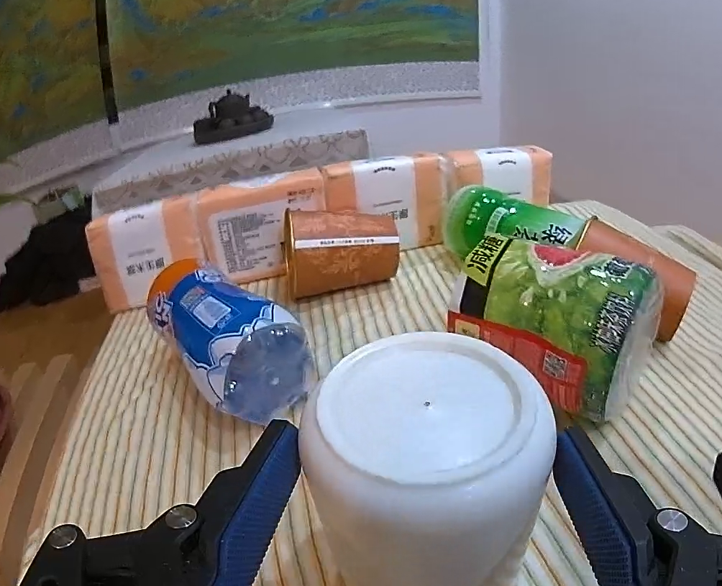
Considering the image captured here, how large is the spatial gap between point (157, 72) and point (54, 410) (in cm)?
154.3

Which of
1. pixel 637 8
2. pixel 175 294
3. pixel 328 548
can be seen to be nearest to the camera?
pixel 328 548

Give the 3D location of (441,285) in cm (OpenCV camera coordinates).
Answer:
(6.5, -0.6, 35.7)

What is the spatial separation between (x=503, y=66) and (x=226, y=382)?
184.8 cm

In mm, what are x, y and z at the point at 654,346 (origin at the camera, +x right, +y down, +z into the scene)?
(199, 36, 254)

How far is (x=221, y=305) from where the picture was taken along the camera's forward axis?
0.23 meters

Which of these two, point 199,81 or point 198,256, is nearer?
point 198,256

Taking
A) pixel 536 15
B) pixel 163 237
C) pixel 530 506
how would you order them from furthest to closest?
pixel 536 15, pixel 163 237, pixel 530 506

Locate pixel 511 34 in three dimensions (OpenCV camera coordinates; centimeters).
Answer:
(56.5, -105.6, 149.2)

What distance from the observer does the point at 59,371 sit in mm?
349

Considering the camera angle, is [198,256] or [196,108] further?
[196,108]

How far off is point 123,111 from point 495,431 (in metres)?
1.83

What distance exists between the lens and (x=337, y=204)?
0.39 m

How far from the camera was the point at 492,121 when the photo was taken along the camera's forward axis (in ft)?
5.78

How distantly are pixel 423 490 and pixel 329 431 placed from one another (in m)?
0.03

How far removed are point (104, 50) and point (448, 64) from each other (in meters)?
1.38

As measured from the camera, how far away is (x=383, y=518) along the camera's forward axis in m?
0.09

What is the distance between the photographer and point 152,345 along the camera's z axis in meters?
0.32

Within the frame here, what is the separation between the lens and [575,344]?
0.580 feet

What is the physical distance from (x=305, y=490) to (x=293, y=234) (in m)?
0.18

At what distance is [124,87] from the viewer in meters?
1.41

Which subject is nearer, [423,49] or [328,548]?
[328,548]

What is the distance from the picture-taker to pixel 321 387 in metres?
0.12
